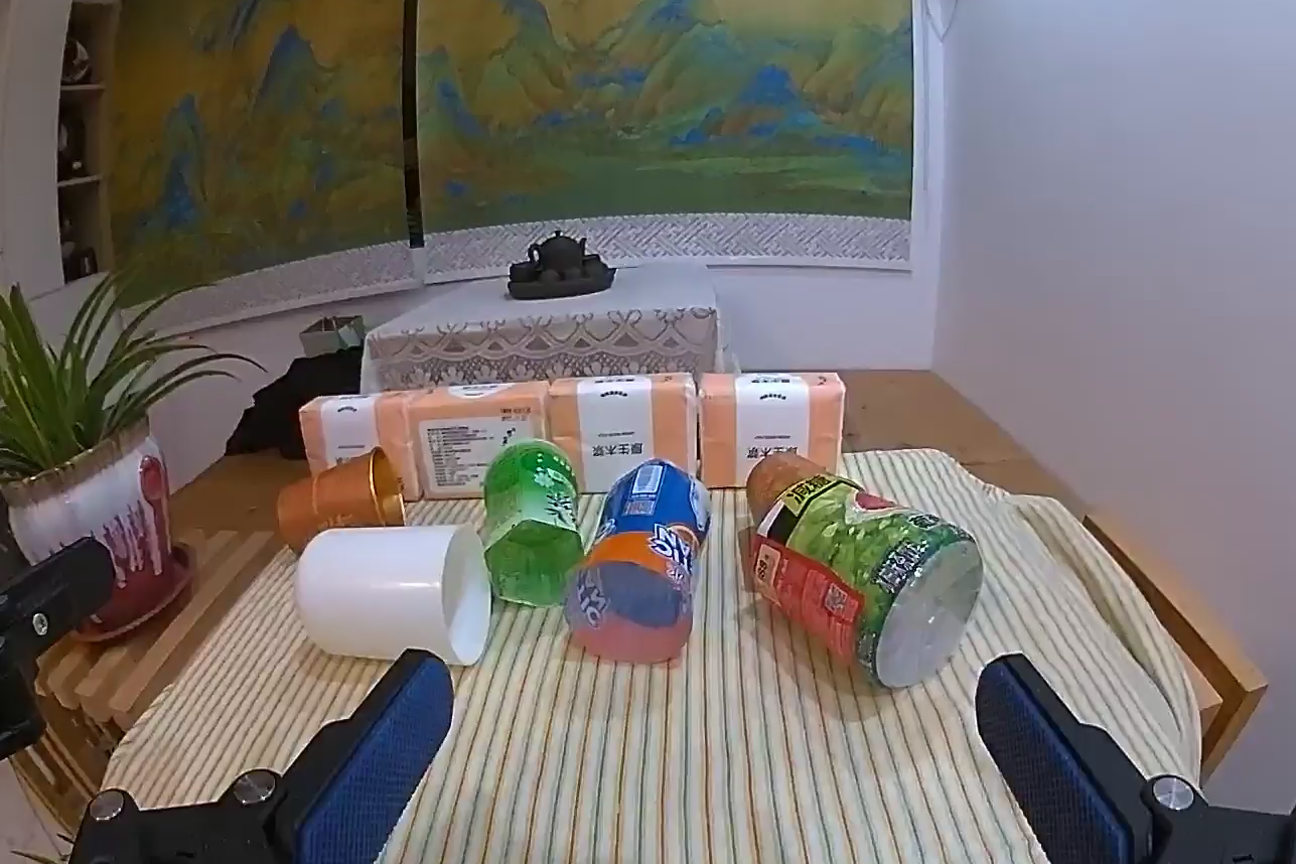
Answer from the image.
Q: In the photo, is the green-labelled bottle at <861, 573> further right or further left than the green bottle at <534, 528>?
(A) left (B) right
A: B
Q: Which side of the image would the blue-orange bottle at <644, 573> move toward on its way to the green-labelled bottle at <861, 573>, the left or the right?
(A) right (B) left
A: A
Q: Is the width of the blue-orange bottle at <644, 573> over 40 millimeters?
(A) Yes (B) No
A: A
